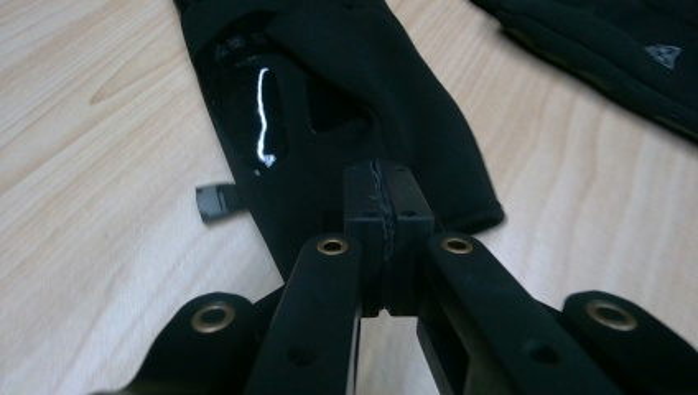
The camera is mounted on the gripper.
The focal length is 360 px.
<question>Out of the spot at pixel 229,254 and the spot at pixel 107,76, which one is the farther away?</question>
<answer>The spot at pixel 107,76 is deeper.</answer>
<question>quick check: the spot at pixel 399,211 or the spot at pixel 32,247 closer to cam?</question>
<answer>The spot at pixel 399,211.</answer>
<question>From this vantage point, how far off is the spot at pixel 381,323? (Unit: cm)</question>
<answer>12.2 cm.</answer>
